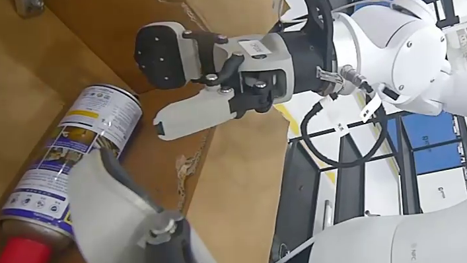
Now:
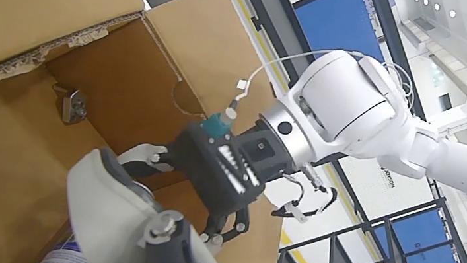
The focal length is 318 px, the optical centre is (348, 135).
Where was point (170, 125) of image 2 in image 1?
[145, 14]
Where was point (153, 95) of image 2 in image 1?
out of view
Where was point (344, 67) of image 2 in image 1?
moved
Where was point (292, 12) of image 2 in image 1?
out of view
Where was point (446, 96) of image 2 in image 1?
out of view
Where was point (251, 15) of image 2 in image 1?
out of view
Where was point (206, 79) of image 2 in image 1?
out of view
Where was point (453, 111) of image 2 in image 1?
out of view
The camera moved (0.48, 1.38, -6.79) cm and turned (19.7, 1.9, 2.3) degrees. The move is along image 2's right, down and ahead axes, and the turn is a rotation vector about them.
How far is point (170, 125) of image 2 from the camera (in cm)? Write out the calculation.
Same point in image 1: (145, 14)
Lens distortion: too large to triangulate
Depth ≈ 42.9 cm
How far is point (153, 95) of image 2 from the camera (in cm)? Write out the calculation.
Same point in image 1: out of view, so can't triangulate
Depth ≈ 40.7 cm
